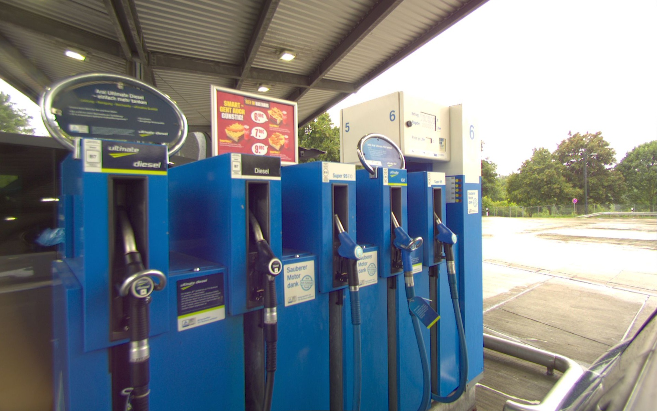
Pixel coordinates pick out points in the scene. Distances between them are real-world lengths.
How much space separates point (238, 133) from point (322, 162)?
404mm

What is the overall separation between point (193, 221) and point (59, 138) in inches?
34.5

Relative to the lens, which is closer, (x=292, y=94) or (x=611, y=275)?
(x=292, y=94)

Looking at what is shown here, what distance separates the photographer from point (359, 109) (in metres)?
2.20

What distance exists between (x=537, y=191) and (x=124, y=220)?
58.3m

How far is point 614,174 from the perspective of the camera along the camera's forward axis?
48.1 meters

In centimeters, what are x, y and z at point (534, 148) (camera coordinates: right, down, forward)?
(3327, -802, 5372)

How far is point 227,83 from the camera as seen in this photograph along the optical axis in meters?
1.44

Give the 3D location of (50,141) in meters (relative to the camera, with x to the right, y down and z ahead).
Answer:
(-1.57, -0.33, 1.94)

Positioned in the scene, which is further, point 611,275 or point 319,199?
point 611,275

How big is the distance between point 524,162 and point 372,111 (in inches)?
2413

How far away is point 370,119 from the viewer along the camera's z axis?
6.71 feet

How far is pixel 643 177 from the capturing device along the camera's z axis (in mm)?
47847

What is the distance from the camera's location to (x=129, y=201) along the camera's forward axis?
1.41 metres

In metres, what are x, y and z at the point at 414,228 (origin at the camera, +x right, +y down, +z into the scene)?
(5.36, 1.53, 20.16)

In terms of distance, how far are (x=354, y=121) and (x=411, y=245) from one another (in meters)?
10.5

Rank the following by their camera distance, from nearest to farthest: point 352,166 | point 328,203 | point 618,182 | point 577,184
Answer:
point 352,166 → point 328,203 → point 618,182 → point 577,184

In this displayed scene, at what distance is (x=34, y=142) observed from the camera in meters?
1.88

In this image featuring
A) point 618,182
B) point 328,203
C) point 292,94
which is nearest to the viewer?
point 292,94

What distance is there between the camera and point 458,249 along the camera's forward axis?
430 inches

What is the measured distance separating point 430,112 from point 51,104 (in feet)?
51.4

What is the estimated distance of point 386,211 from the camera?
7.02 ft
